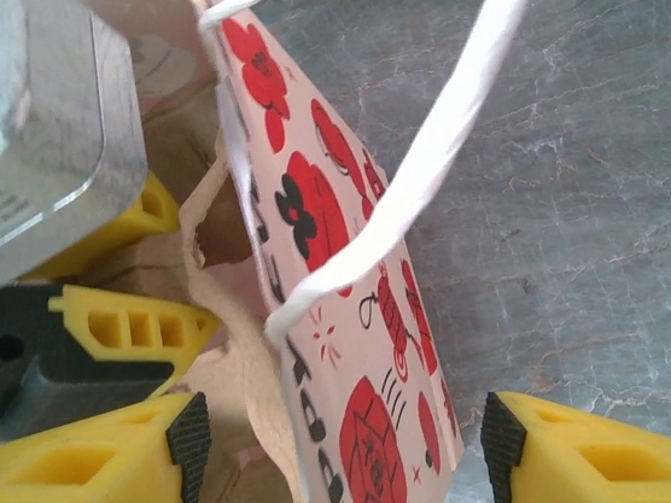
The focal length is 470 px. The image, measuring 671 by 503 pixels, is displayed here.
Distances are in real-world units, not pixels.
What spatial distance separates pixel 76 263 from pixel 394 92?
0.290m

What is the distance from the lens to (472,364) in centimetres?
32.2

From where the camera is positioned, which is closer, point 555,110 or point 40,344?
point 40,344

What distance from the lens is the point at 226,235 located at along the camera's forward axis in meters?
0.172

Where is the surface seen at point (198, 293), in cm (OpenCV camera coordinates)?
(-4.2, 1.3, 14.7)

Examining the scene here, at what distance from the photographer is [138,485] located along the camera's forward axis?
2.63 inches

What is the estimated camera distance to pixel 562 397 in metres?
0.299

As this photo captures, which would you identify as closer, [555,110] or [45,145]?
[45,145]

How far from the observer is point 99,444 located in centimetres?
7.2

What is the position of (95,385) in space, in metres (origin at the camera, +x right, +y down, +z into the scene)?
(-0.059, 0.033, 0.117)

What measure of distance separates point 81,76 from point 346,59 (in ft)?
1.190

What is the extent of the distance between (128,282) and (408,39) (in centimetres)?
32.2

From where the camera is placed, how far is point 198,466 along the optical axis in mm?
91

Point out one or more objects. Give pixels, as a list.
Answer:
- white string handle (435,144)

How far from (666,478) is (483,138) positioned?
31.4 centimetres

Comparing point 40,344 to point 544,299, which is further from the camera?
point 544,299

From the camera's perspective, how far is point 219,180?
155 millimetres

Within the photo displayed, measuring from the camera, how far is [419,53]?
379mm
